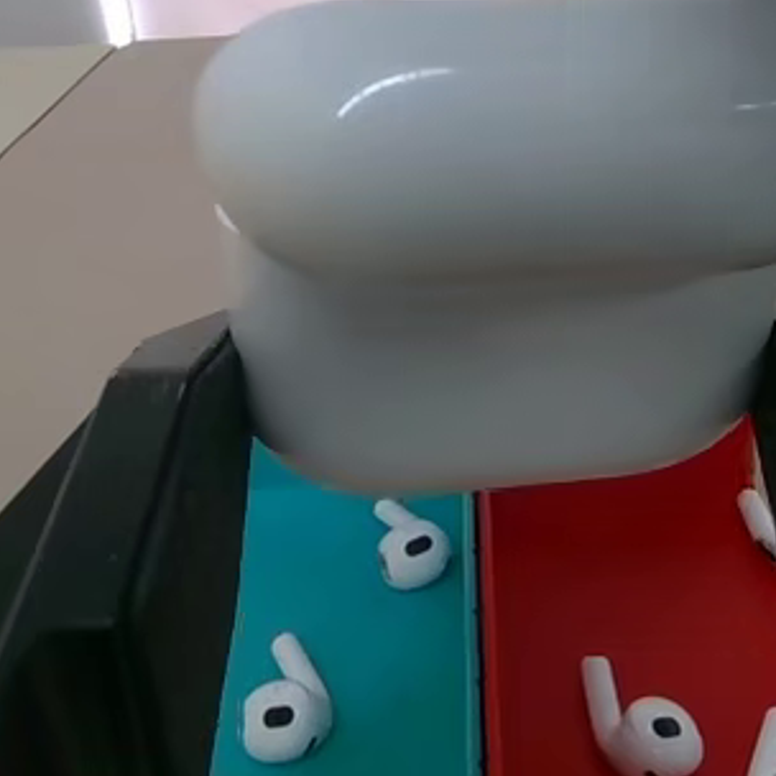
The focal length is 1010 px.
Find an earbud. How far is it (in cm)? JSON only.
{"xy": [649, 744], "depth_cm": 18.4}
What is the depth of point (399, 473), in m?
0.09
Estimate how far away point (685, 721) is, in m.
0.19
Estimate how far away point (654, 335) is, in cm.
8.8
